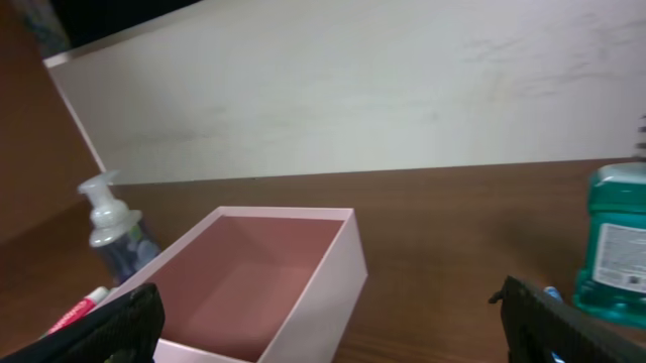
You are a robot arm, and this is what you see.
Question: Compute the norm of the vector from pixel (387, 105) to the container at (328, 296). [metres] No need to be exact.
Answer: 0.41

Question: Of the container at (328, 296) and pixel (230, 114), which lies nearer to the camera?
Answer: container at (328, 296)

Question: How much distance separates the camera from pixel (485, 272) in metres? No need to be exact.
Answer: 0.35

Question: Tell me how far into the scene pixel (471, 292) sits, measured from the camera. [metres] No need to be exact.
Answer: 0.33

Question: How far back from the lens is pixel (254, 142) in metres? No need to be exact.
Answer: 0.75

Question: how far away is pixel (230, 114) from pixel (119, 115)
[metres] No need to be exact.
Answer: 0.37

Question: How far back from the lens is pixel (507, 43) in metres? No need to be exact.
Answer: 0.49

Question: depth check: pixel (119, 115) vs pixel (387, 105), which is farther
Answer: pixel (119, 115)

